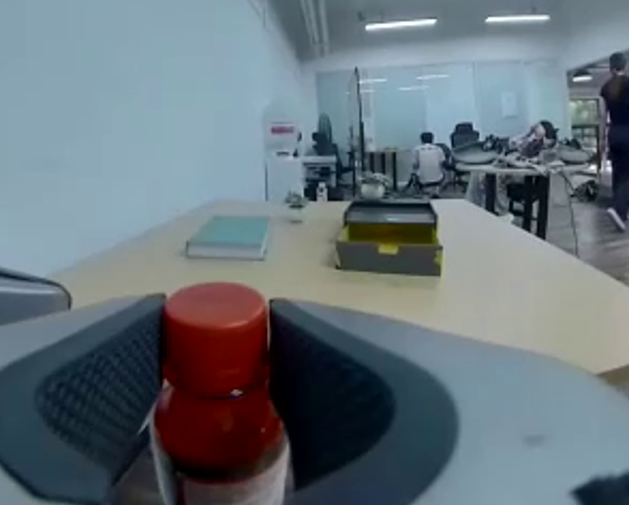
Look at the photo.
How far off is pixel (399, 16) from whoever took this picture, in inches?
190.8 in.

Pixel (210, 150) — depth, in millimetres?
1406 mm.

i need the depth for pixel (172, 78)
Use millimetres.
974 mm.

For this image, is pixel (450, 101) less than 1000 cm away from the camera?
Yes.

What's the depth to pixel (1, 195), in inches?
15.5 in.

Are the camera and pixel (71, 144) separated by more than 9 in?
Yes.

